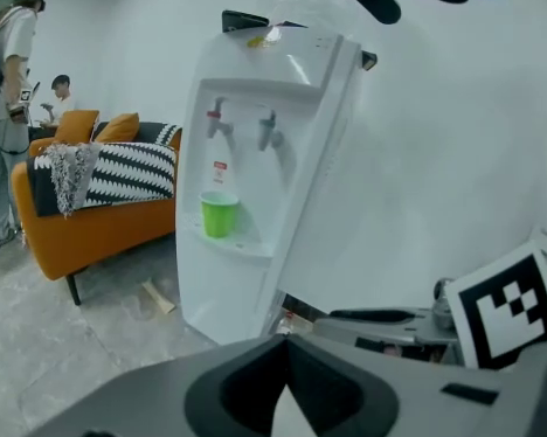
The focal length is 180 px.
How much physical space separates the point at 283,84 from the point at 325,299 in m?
0.673

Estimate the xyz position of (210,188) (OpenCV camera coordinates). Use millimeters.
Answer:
(-136, -67, 382)

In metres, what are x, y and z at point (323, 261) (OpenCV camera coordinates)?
(0.178, 0.151, 0.601)

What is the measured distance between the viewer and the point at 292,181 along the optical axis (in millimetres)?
303

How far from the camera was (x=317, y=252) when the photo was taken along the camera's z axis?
0.605 metres

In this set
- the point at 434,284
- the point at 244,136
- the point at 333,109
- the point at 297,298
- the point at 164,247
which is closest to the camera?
the point at 333,109

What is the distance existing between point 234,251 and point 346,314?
223 millimetres

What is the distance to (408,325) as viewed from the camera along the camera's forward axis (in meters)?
0.098

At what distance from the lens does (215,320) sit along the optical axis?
467 mm

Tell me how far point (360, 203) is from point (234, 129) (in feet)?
1.337

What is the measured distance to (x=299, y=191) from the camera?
0.275 m

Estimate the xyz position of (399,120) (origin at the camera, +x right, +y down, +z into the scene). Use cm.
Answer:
(34.9, -29.5, 41.7)

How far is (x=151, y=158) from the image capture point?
0.600m

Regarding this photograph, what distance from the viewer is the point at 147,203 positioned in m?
0.653

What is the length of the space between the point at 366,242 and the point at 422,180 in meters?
0.258

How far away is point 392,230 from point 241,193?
1.501 feet

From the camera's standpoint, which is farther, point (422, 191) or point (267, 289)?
point (422, 191)

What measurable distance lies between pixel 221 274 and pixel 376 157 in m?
0.533

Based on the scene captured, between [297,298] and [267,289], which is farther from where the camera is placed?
[297,298]

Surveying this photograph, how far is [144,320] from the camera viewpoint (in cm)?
51.7

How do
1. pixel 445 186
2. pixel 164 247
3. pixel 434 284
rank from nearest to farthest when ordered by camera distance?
pixel 445 186, pixel 434 284, pixel 164 247

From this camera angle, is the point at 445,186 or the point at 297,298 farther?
the point at 297,298

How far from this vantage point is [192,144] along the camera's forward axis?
1.149 feet
